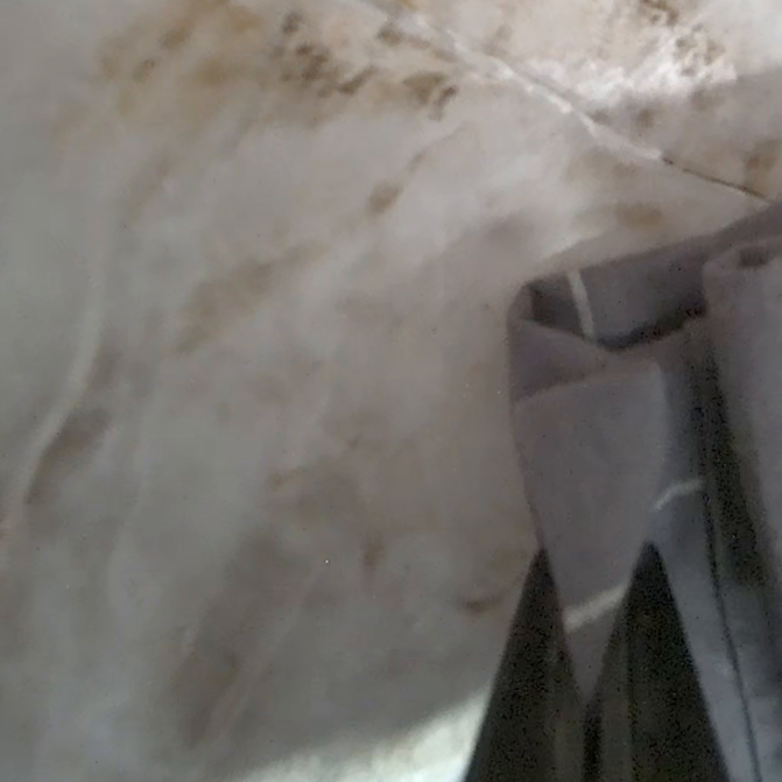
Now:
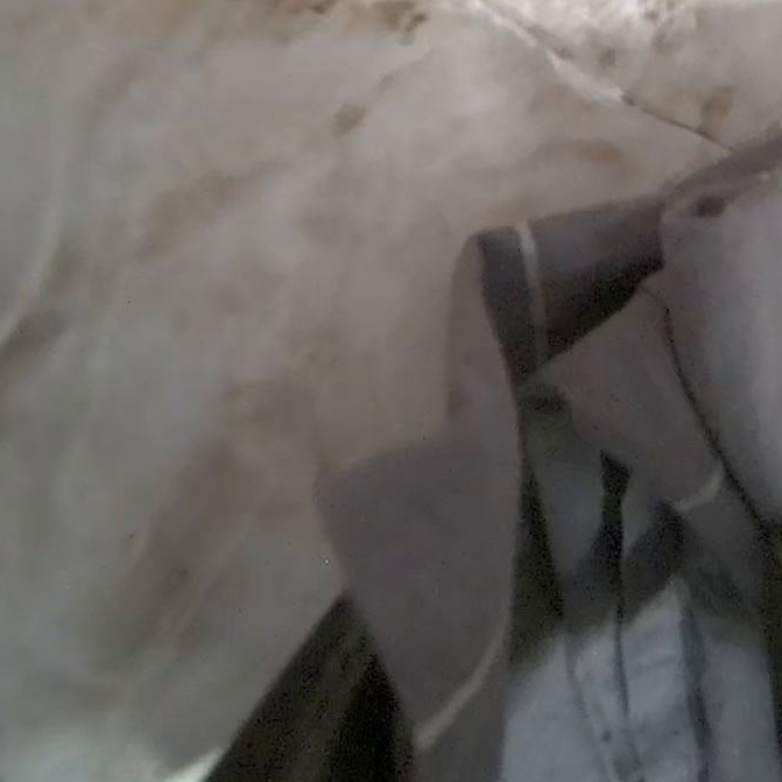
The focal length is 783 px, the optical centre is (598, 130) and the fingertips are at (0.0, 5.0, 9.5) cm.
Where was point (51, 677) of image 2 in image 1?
[109, 772]
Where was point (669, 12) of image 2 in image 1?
[707, 66]
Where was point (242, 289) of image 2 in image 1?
[283, 377]
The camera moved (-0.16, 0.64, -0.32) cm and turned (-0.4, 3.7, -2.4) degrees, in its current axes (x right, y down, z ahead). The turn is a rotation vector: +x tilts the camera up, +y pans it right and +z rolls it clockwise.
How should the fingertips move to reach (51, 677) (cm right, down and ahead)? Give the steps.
In image 1: (109, 772)
Lens distortion: small
Without the rotation = (109, 772) rotated by (0.4, -3.7, 2.4) degrees = (11, 769)
Parallax in y = 769 - 677 = 92 px
Pixels from centre = 769 - 130 = 639 px
Depth = (focal length · move down - pixels from centre · move ahead) / parallax = (783 · 0.64 - 639 · (-0.32)) / 92 = (501.12 - (-204.48)) / 92 = 705.6 / 92 = 7.7 cm
Right of the camera ≈ -5.4 cm
Down from the camera ≈ 5.0 cm
Offset = (right, down, depth) - fingertips = (-5.4, 5.0, 7.7) - (0.0, 5.0, 9.5) = (-5.4, 0.0, -1.8) cm
Would closing now pinch that exact spot? no
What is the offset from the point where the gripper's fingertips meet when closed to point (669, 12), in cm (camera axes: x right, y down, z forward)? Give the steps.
In image 1: (707, 66)
Lens distortion: small
Without the rotation = (707, 66) rotated by (0.4, -3.7, 2.4) degrees = (659, 64)
Parallax in y = 64 - 12 = 52 px
Pixels from centre = 64 - 130 = -66 px
Depth = (focal length · move down - pixels from centre · move ahead) / parallax = (783 · 0.64 - (-66) · (-0.32)) / 52 = (501.12 - 21.12) / 52 = 480 / 52 = 9.2 cm
Right of the camera = (x - centre x) · depth / focal length = (669 - 598) · 9.2 / 783 = 0.8 cm
Down from the camera = (y - centre y) · depth / focal length = (12 - 130) · 9.2 / 783 = -1.4 cm
Offset = (right, down, depth) - fingertips = (0.8, -1.4, 9.2) - (0.0, 5.0, 9.5) = (0.8, -6.4, -0.3) cm
Would closing now pinch that exact spot? no
